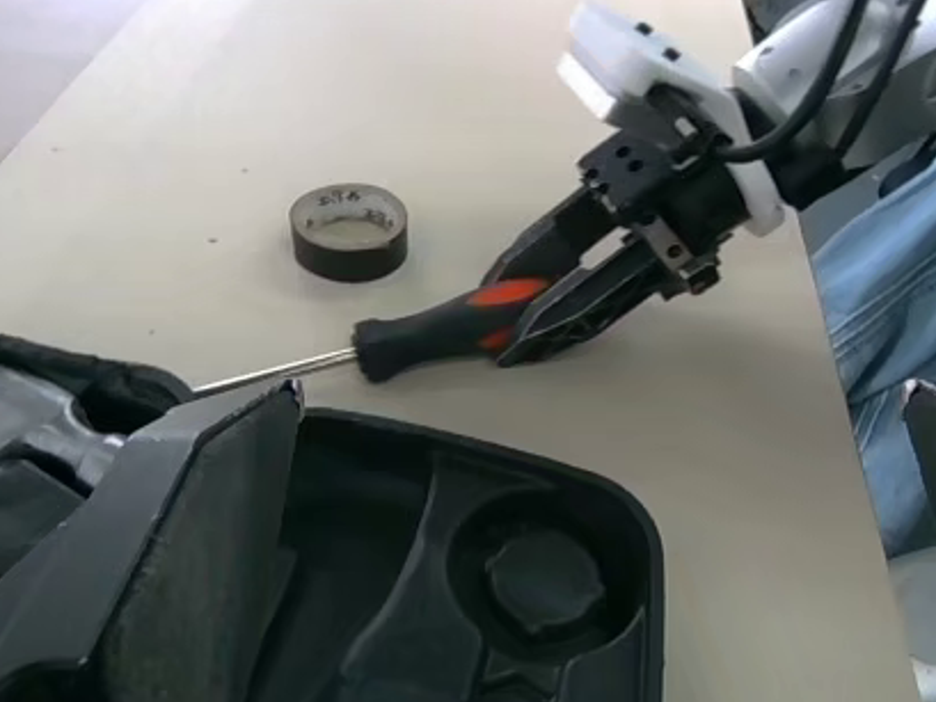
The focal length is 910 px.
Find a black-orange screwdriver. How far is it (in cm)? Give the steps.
Pixel: (474, 325)
Endpoints: (366, 320), (384, 381)
Size in pixels = √((384 − 366)² + (381 − 320)²) = 64 px
Physical size ≈ 2.5 cm
Depth = focal length × physical size ÷ size in pixels = 910 × 2.5 ÷ 64 = 35.5 cm
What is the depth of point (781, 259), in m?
0.426
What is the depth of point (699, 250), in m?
0.337
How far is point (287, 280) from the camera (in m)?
0.382
